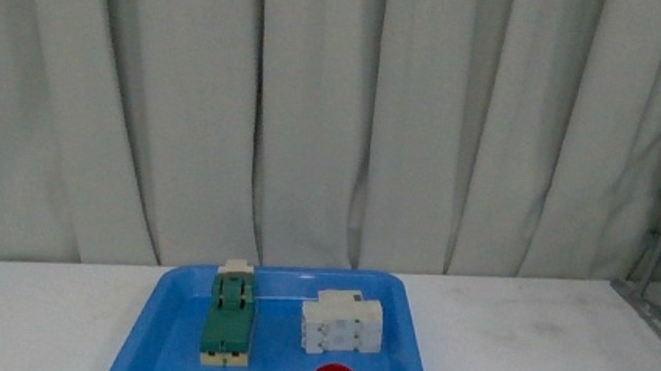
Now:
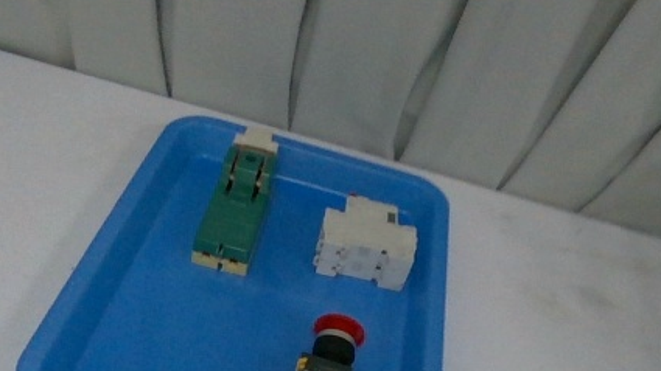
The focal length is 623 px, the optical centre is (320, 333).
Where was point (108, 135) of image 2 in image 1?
[115, 298]
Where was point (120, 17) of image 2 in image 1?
[113, 209]
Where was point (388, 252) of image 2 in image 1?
[360, 320]
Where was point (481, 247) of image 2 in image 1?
[440, 312]
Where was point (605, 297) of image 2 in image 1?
[556, 325]
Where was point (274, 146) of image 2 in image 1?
[250, 269]
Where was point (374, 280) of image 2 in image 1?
[355, 348]
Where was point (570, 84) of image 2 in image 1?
[468, 174]
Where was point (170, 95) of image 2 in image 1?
[160, 264]
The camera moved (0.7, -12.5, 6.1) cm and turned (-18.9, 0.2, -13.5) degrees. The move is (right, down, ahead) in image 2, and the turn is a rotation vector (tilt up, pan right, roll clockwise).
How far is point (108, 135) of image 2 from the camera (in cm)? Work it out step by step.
Match in image 1: (115, 298)
Lens distortion: small
With the camera's turn undone = (115, 298) rotated by (18.9, -0.2, 13.5) degrees = (135, 28)
Parallax in y = 28 - 135 = -107 px
Pixels from centre = 28 - 333 = -305 px
Depth = (focal length * move down - pixels from centre * move ahead) / parallax = (623 * (-12.5) - (-305) * 6.1) / (-107) = (-7787.5 - (-1860.5)) / (-107) = -5927 / (-107) = 55.4 cm
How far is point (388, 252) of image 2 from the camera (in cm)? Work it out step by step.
Match in image 1: (360, 320)
Lens distortion: small
With the camera's turn undone = (360, 320) rotated by (18.9, -0.2, 13.5) degrees = (388, 118)
Parallax in y = 118 - 252 = -134 px
Pixels from centre = 118 - 333 = -215 px
Depth = (focal length * move down - pixels from centre * move ahead) / parallax = (623 * (-12.5) - (-215) * 6.1) / (-134) = (-7787.5 - (-1311.5)) / (-134) = -6476 / (-134) = 48.3 cm
